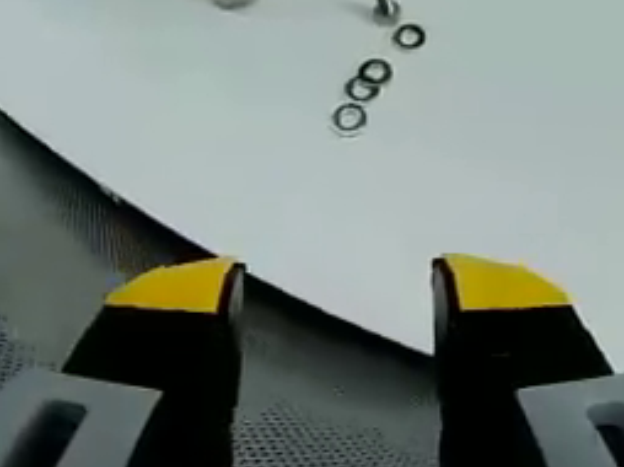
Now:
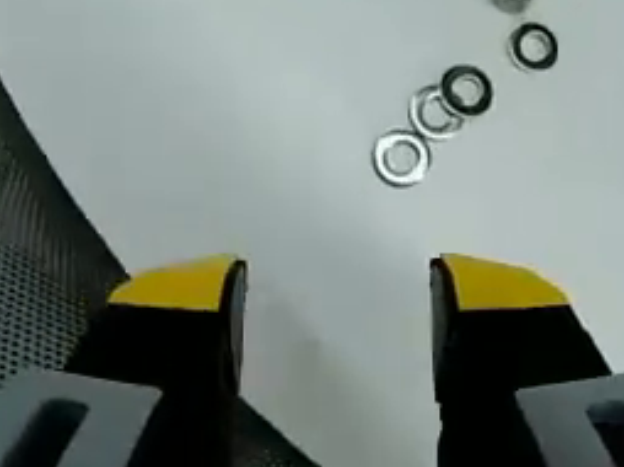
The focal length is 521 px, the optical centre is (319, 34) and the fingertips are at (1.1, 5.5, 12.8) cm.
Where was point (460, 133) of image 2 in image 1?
[379, 96]
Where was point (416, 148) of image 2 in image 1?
[354, 112]
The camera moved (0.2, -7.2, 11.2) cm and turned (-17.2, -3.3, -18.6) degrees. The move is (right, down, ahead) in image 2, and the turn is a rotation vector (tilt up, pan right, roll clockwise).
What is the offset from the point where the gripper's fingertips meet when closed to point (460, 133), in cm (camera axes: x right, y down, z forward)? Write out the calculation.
In image 1: (379, 96)
Lens distortion: small
Without the rotation = (379, 96) rotated by (17.2, 3.3, 18.6) degrees = (412, -38)
Disparity in y = -38 − 133 = -171 px
Pixels from centre = -38 − 34 = -72 px
Depth = (focal length × move down − pixels from centre × move ahead) / disparity = (521 × (-7.2) − (-72) × 11.2) / (-171) = (-3751.2 − (-806.4)) / (-171) = -2944.8 / (-171) = 17.2 cm
Right of the camera ≈ 4.8 cm
Down from the camera ≈ 3.4 cm
From the fingertips = (right, down, depth) − fingertips = (4.8, 3.4, 17.2) − (1.1, 5.5, 12.8) = (3.7, -2.1, 4.4) cm
Between the fingers? no
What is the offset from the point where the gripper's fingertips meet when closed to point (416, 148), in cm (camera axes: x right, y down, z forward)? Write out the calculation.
In image 1: (354, 112)
Lens distortion: small
Without the rotation = (354, 112) rotated by (17.2, 3.3, 18.6) degrees = (382, -31)
Disparity in y = -31 − 148 = -179 px
Pixels from centre = -31 − 34 = -65 px
Depth = (focal length × move down − pixels from centre × move ahead) / disparity = (521 × (-7.2) − (-65) × 11.2) / (-179) = (-3751.2 − (-728)) / (-179) = -3023.2 / (-179) = 16.9 cm
Right of the camera = (x − centre x) × depth / focal length = (416 − 319) × 16.9 / 521 = 3.1 cm
Down from the camera = (y − centre y) × depth / focal length = (148 − 34) × 16.9 / 521 = 3.7 cm
From the fingertips = (right, down, depth) − fingertips = (3.1, 3.7, 16.9) − (1.1, 5.5, 12.8) = (2.0, -1.8, 4.1) cm
Between the fingers? no
